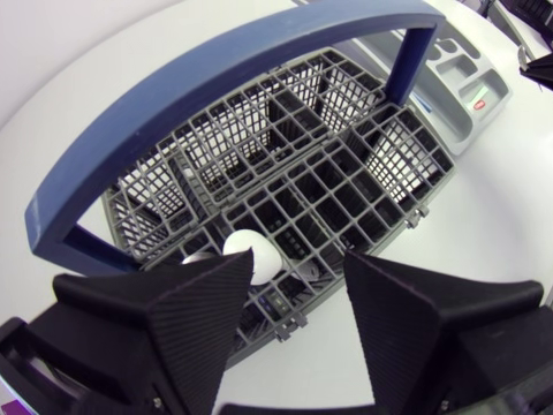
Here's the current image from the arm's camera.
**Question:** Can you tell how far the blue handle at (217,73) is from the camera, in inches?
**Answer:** Approximately 2.3 in

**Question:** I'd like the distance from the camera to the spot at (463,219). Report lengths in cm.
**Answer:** Approximately 26.6 cm

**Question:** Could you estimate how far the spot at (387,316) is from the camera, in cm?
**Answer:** Approximately 6.5 cm

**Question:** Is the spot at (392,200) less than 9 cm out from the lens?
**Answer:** No

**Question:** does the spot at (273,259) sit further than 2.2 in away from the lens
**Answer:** Yes

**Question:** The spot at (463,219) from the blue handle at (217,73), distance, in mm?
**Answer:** Approximately 327 mm

